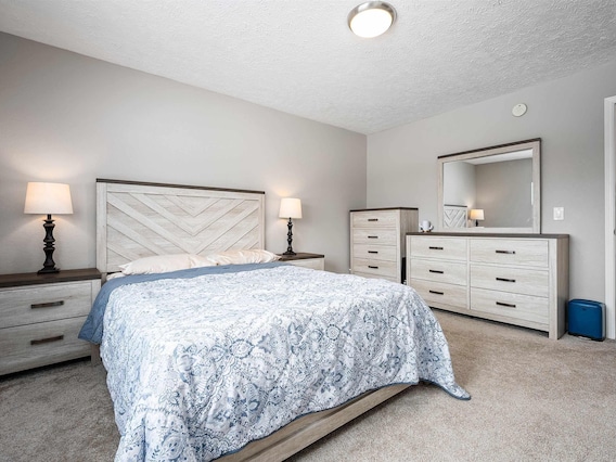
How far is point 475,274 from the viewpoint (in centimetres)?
324

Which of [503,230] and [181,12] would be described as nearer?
[181,12]

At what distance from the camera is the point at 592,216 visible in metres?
2.89

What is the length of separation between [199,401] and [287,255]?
2637mm

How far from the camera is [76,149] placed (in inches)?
105

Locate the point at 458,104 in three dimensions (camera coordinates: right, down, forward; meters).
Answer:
(1.83, -1.54, 3.72)

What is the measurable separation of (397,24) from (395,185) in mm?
2627

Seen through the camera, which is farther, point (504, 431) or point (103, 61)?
point (103, 61)

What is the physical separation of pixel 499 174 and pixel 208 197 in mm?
3271

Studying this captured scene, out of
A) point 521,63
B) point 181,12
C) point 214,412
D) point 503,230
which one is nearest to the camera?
point 214,412

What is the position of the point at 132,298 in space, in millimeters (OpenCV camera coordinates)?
(-978, 379, 1734)

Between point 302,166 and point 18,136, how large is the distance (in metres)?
2.80

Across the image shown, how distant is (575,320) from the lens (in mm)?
2771

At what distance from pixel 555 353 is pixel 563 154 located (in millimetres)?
1942

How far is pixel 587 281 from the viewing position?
115 inches

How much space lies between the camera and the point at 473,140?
147 inches

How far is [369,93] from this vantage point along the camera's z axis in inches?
134

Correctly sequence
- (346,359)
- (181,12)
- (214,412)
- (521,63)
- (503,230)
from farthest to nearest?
1. (503,230)
2. (521,63)
3. (181,12)
4. (346,359)
5. (214,412)

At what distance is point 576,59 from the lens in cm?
268

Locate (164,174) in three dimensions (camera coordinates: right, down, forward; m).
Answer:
(-1.43, -0.57, 3.09)

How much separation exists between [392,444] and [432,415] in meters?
0.34

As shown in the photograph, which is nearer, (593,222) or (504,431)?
(504,431)

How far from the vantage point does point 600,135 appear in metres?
2.83
